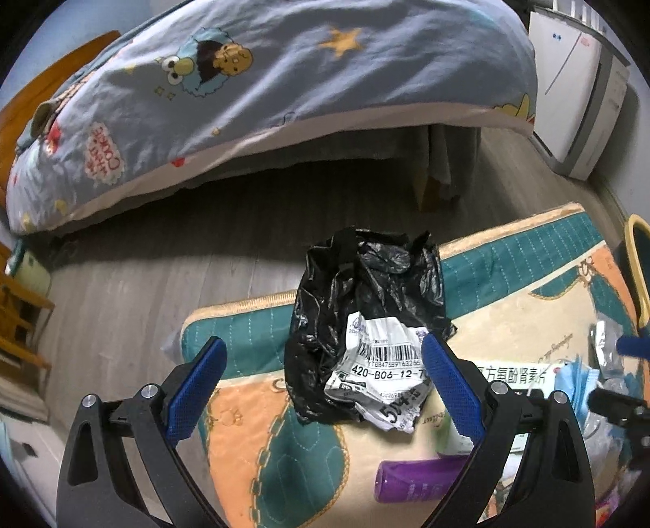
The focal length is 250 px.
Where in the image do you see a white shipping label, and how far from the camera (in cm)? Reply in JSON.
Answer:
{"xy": [366, 325], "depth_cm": 14.5}

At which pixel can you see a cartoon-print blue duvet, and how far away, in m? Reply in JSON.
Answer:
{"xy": [284, 73], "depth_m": 0.247}

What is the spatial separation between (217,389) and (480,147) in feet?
2.900

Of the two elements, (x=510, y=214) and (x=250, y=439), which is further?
(x=510, y=214)

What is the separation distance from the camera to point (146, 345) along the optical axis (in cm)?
44.9

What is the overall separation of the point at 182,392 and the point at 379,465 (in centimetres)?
14.7

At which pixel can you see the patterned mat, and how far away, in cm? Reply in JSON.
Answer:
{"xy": [264, 439], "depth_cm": 15.2}

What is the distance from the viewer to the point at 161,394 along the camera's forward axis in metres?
0.062

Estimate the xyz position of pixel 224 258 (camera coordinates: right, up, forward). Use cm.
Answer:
(-22.4, 2.3, 52.7)

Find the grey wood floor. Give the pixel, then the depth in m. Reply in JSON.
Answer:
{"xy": [142, 276], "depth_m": 0.541}

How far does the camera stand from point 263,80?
0.259 m

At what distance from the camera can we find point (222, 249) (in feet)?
1.772

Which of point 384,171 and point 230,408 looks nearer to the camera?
point 230,408

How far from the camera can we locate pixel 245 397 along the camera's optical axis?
168mm

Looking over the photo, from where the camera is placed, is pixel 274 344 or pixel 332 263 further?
pixel 274 344

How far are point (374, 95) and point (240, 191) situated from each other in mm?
477

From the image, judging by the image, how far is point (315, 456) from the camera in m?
0.143

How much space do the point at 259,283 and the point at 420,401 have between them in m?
0.398

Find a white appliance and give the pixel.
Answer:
[577,89]

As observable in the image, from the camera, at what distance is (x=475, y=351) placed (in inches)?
6.43

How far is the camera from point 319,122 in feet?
0.942

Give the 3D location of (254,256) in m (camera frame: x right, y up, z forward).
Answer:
(-0.150, 0.027, 0.519)
